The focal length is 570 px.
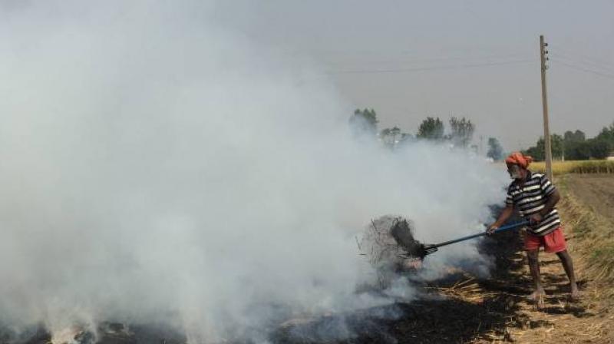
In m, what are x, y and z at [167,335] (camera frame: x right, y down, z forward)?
(-1.29, 1.51, 5.33)

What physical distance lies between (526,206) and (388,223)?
177cm

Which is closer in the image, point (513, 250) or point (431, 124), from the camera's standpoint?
point (513, 250)

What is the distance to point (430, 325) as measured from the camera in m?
6.06

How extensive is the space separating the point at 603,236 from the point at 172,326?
8.48 m

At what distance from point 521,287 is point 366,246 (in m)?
2.28

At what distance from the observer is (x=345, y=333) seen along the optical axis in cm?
566

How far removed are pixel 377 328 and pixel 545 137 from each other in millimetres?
26411

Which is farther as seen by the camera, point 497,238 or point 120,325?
point 497,238

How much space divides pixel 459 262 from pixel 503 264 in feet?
3.07

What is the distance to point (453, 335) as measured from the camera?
579 cm

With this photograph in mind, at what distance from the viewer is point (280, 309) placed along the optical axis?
622 cm

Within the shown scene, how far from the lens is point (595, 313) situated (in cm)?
634

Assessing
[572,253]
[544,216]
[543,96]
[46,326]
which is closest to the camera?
[46,326]

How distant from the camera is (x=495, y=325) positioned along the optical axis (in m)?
6.14

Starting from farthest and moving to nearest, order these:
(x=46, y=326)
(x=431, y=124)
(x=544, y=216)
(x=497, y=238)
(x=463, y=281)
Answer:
(x=431, y=124), (x=497, y=238), (x=463, y=281), (x=544, y=216), (x=46, y=326)

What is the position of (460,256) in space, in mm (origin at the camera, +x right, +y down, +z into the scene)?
(2608, 1438, 9727)

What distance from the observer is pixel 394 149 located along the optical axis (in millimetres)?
14734

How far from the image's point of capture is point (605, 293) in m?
6.92

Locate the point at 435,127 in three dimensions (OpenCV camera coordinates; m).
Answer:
(5.22, -1.79, 23.31)

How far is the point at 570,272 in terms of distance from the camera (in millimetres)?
7098

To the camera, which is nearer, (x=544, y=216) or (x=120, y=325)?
(x=120, y=325)

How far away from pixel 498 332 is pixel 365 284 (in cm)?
191
